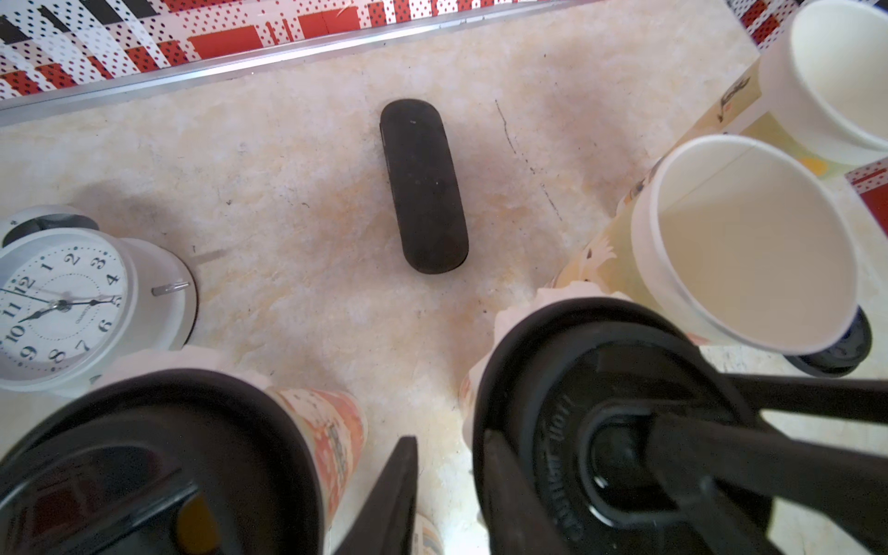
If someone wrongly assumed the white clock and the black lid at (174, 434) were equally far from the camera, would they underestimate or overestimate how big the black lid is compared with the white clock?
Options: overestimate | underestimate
overestimate
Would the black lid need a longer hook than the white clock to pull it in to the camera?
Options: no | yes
no
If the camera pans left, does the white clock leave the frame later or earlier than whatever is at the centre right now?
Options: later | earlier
later
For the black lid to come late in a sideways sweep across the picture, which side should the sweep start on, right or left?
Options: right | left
right
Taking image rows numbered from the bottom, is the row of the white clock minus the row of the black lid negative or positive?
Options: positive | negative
positive
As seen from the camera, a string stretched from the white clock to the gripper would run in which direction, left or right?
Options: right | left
right
